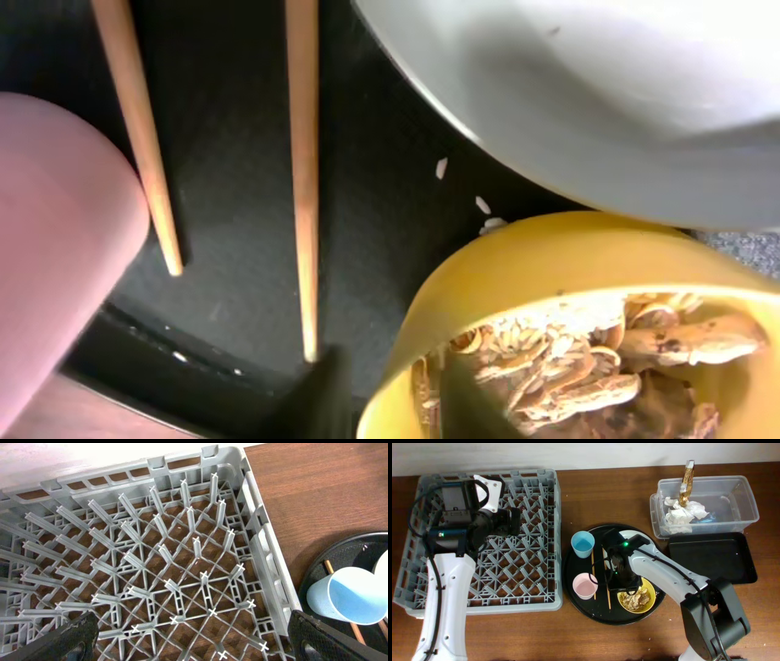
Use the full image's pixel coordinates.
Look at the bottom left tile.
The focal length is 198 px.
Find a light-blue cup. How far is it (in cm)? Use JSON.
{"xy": [351, 597], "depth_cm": 30.3}
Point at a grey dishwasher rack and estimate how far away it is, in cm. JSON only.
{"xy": [170, 564], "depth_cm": 36.9}
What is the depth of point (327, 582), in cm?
27.3
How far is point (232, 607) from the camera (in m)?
0.339
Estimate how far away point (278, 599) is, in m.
0.291
